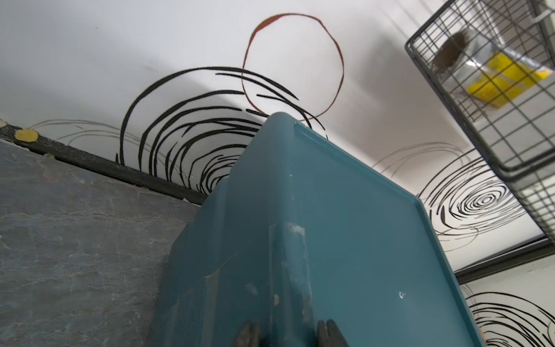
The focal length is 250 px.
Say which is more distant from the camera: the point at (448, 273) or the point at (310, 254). The point at (448, 273).
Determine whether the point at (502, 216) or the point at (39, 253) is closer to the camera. The point at (39, 253).
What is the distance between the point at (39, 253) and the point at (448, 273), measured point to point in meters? 0.37 m.
